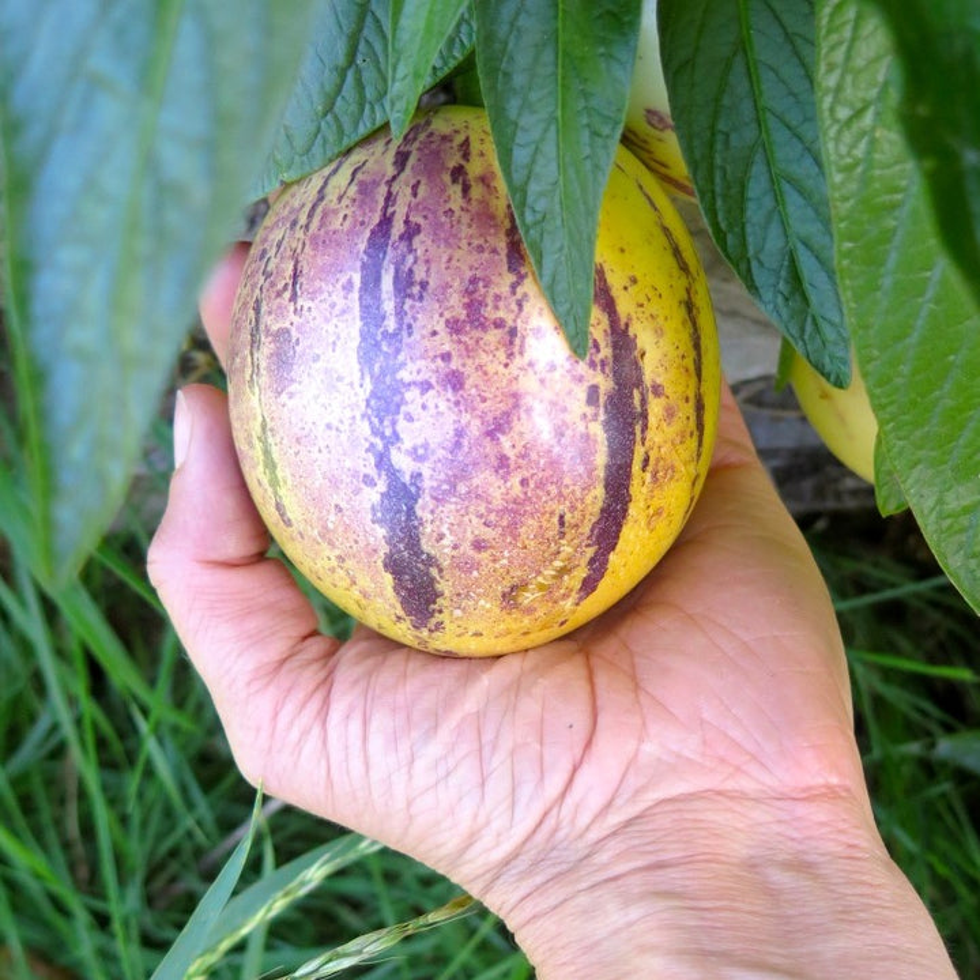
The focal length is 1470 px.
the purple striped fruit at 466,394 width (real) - 8.0cm
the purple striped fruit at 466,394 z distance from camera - 22.5cm
